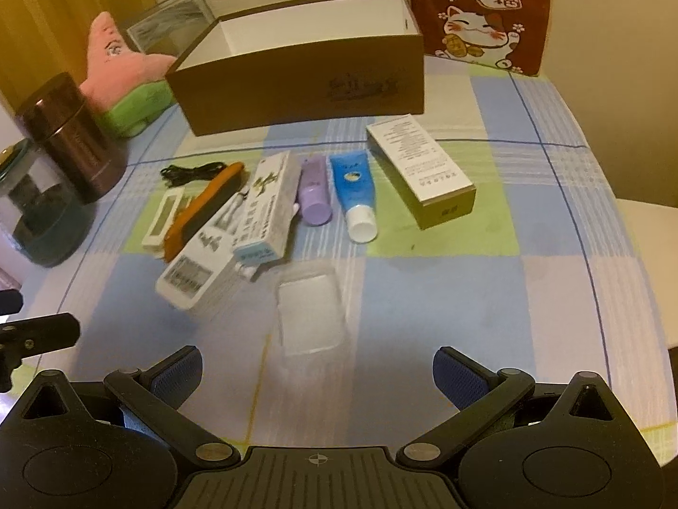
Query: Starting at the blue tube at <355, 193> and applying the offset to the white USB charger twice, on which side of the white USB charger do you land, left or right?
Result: left
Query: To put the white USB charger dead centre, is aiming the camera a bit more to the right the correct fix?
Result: no
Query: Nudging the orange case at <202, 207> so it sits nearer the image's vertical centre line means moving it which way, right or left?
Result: right
